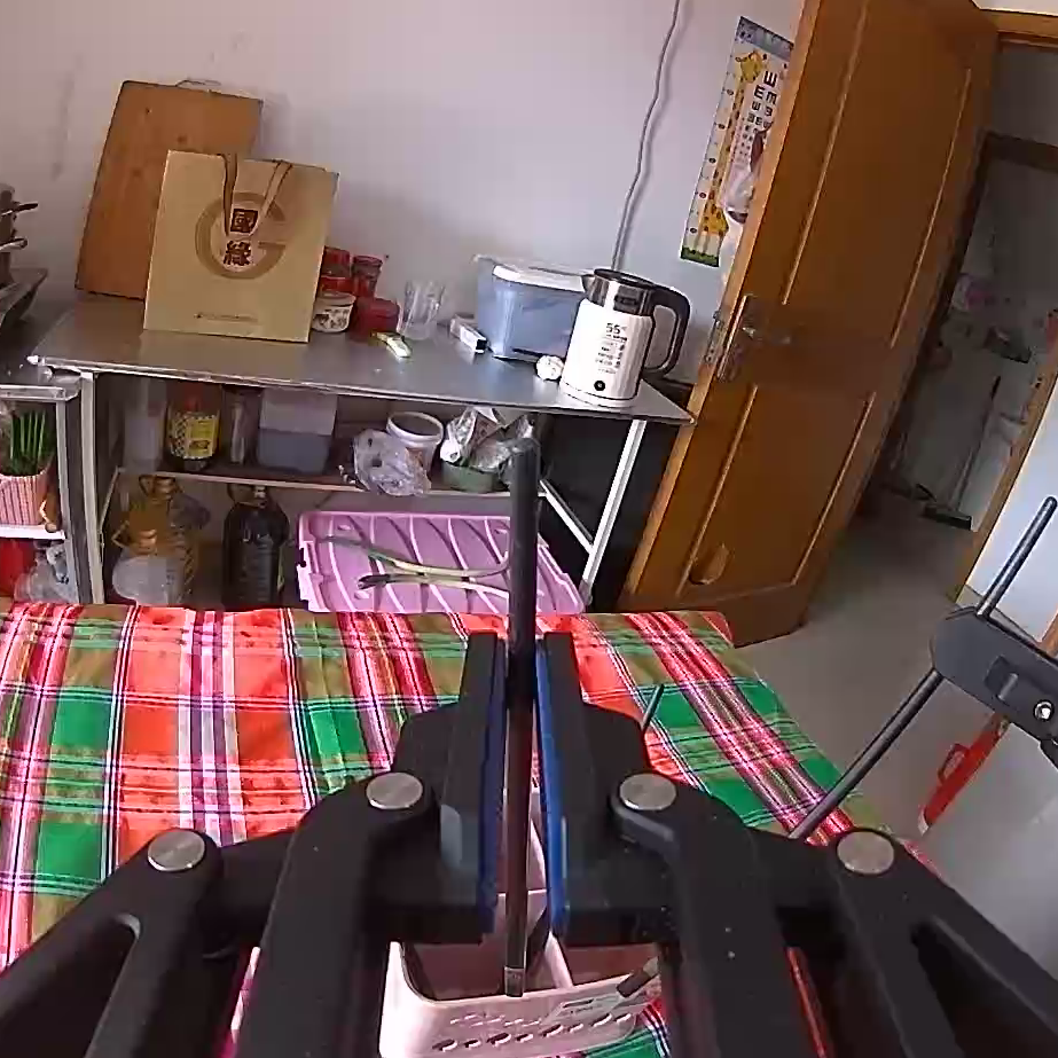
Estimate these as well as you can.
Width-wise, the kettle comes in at 0.21 meters.
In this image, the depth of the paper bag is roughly 1.09 meters.
